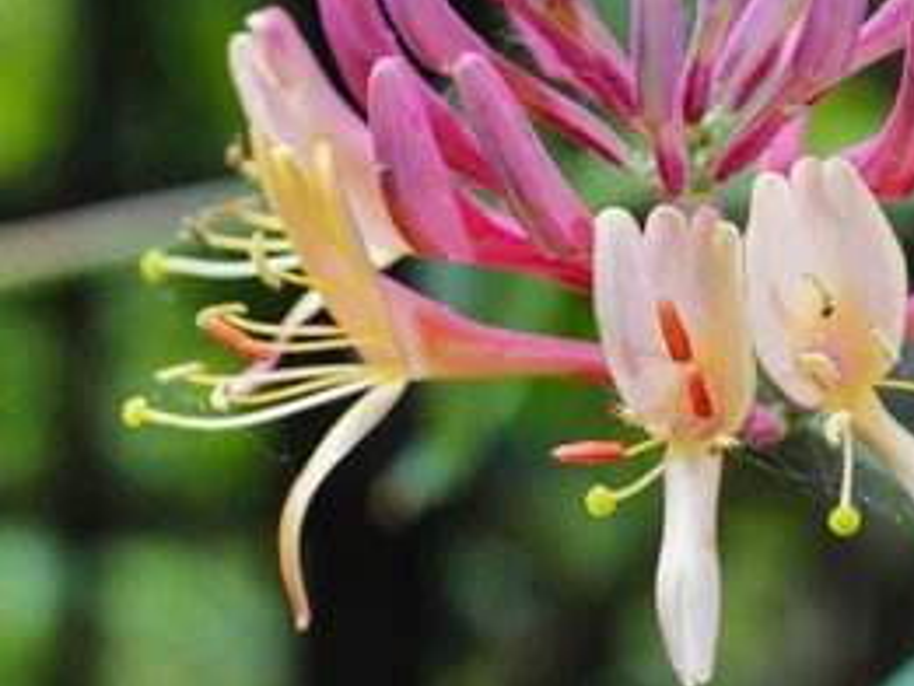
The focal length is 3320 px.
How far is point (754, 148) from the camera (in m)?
0.19
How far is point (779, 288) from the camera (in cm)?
18.1
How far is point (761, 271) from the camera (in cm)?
18.0
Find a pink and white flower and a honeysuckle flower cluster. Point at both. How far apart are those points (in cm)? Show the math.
Pink and white flower: pixel (327, 330), depth: about 20.5 cm
Honeysuckle flower cluster: pixel (684, 152), depth: about 19.4 cm
Offset in the image plane: about 2.4 cm
Depth offset = 20.5 - 19.4 = 1.1 cm
Total distance = sqrt(offset in the image plane^2 + depth offset^2) = sqrt(2.4^2 + 1.1^2) = 2.6 cm
